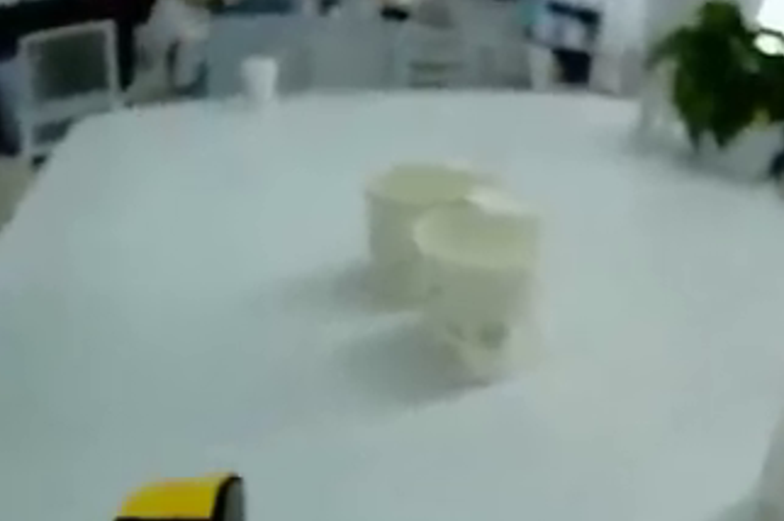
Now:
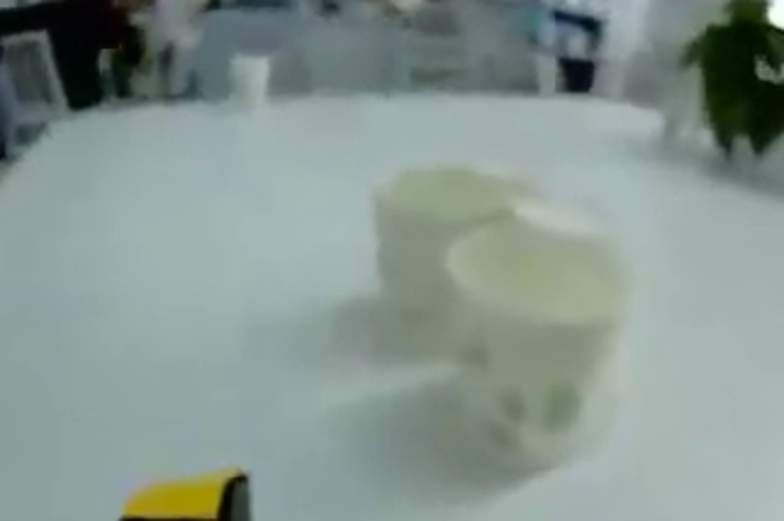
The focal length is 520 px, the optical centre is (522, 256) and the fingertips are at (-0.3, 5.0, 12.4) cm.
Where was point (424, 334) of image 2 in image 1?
[416, 319]
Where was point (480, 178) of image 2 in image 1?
[464, 175]
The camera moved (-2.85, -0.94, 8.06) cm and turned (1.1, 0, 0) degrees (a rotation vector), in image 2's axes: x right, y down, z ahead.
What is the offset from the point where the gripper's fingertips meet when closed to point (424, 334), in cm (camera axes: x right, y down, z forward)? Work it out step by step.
Match in image 1: (416, 319)
Lens distortion: small
Without the rotation = (416, 319) rotated by (-1.1, 0, 0) degrees = (416, 329)
Disparity in x = 416 − 424 = -8 px, too small to triangulate
Depth ≈ 27.1 cm
Right of the camera ≈ -5.2 cm
Down from the camera ≈ 4.2 cm
Offset = (right, down, depth) − fingertips = (-5.2, 4.2, 27.1) − (-0.3, 5.0, 12.4) = (-4.9, -0.8, 14.7) cm
Between the fingers? no
